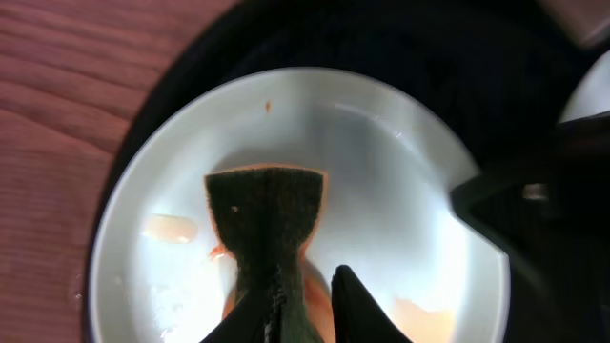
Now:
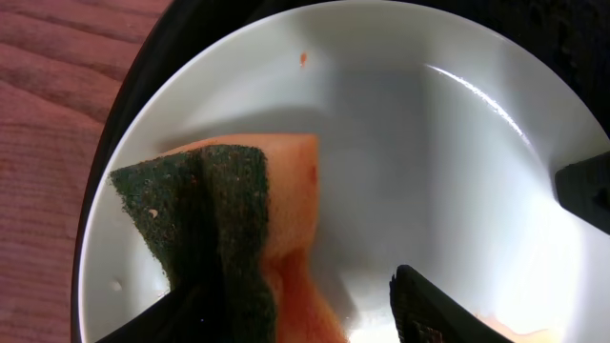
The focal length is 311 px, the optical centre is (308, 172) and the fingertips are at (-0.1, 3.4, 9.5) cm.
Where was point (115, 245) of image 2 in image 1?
[119, 247]
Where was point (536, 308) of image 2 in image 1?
[439, 292]
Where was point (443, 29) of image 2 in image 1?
[373, 92]
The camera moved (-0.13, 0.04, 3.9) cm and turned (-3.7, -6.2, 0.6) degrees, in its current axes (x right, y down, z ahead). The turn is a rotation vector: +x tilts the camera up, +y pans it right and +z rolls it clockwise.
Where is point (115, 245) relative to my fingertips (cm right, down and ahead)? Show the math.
Match in image 1: (119, 247)
Lens distortion: small
With the camera's turn undone = (119, 247) rotated by (3.7, 6.2, -0.6) degrees = (165, 224)
Disparity in x = 165 − 115 = 50 px
Pixels from centre = 165 − 308 = -143 px
Depth = (focal length × move right − pixels from centre × move ahead) / disparity = (311 × (-0.13) − (-143) × 3.9) / 50 = (-40.43 − (-557.7)) / 50 = 517.27 / 50 = 10.3 cm
Right of the camera = (x − centre x) × depth / focal length = (115 − 308) × 10.3 / 311 = -6.4 cm
Down from the camera = (y − centre y) × depth / focal length = (245 − 172) × 10.3 / 311 = 2.4 cm
From the fingertips = (right, down, depth) − fingertips = (-6.4, 2.4, 10.3) − (-0.1, 3.4, 9.5) = (-6.3, -1.0, 0.8) cm
Would the fingertips close on that exact spot? no
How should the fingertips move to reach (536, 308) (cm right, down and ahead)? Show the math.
Match in image 1: (439, 292)
Lens distortion: small
With the camera's turn undone = (439, 292) rotated by (3.7, 6.2, -0.6) degrees = (478, 274)
Disparity in x = 478 − 536 = -58 px
Pixels from centre = 478 − 308 = 170 px
Depth = (focal length × move right − pixels from centre × move ahead) / disparity = (311 × (-0.13) − 170 × 3.9) / (-58) = (-40.43 − 663) / (-58) = -703.43 / (-58) = 12.1 cm
Right of the camera ≈ 9.0 cm
Down from the camera ≈ 5.4 cm
From the fingertips = (right, down, depth) − fingertips = (9.0, 5.4, 12.1) − (-0.1, 3.4, 9.5) = (9.1, 2.0, 2.6) cm
Would the fingertips close on that exact spot? no
